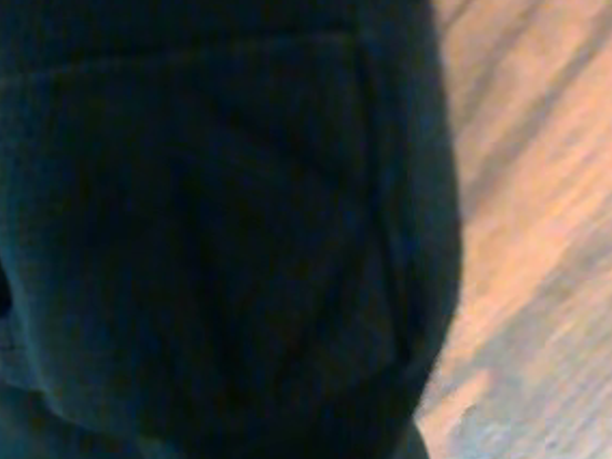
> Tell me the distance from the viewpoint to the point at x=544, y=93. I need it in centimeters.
17.7 cm.
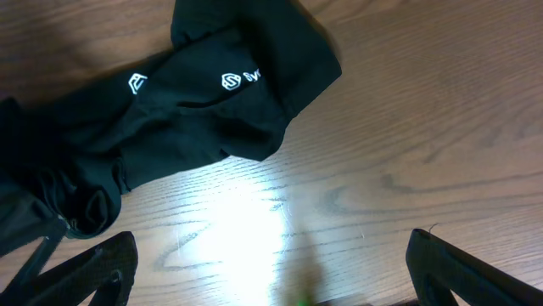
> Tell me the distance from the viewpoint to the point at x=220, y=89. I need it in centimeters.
25.6 cm.
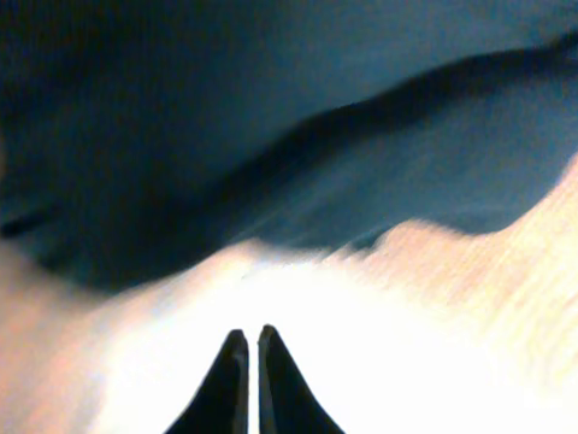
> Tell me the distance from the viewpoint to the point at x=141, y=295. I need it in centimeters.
15.1 cm.
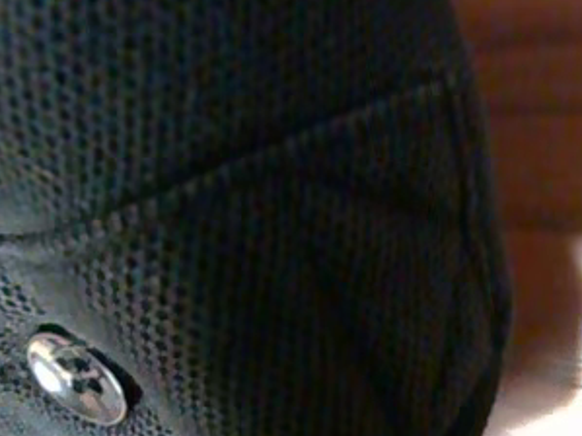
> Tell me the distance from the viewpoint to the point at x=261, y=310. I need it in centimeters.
6.5 cm.
